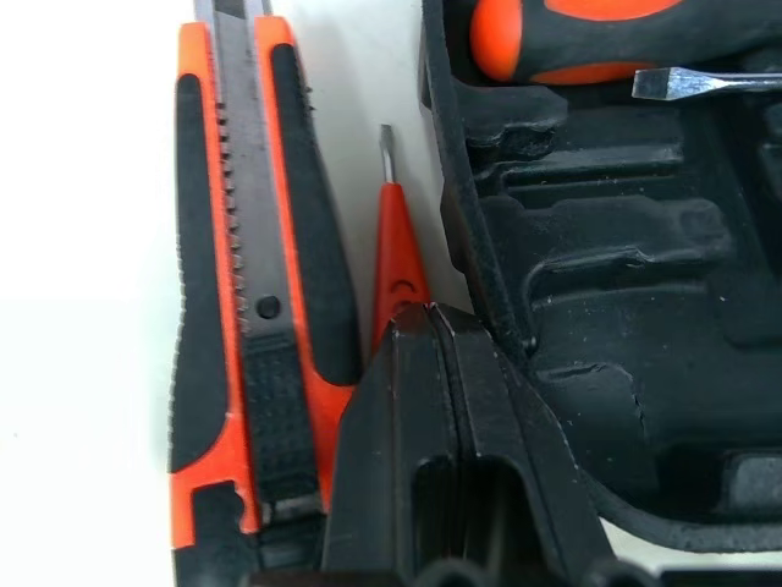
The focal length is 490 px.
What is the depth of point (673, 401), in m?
0.105
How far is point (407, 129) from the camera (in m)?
0.122
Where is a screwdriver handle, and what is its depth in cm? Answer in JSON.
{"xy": [544, 42], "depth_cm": 11.2}
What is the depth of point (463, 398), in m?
0.065
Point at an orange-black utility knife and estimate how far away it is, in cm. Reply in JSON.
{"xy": [266, 357], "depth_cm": 9.2}
